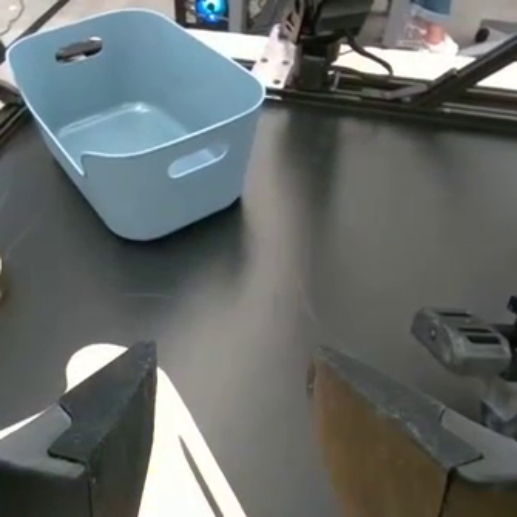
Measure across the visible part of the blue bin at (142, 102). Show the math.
Physical size ≈ 21.4 cm
Edge pixels: (56, 156), (238, 65)
Size in the image = sqrt((238 - 56)^2 + (156 - 65)^2) = 203 px
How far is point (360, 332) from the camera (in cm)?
44.9
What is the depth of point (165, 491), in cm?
34.0
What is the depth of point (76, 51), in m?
0.625
